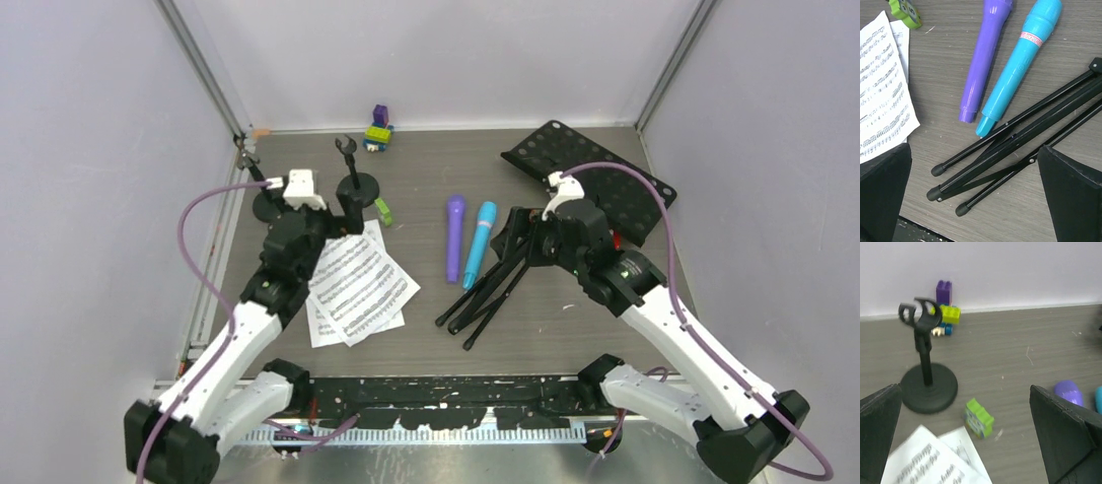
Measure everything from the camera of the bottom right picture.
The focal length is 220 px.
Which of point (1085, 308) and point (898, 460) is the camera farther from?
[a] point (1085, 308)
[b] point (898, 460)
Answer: a
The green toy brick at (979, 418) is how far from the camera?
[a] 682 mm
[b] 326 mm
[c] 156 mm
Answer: b
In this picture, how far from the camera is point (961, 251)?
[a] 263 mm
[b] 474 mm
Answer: b
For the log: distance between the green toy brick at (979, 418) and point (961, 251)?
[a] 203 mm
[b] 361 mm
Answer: b
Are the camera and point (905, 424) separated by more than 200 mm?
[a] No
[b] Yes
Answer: b
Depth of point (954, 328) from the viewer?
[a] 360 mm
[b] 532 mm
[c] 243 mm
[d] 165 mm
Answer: b
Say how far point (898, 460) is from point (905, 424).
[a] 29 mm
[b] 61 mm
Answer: b
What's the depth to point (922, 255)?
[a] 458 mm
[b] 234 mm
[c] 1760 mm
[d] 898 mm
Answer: a
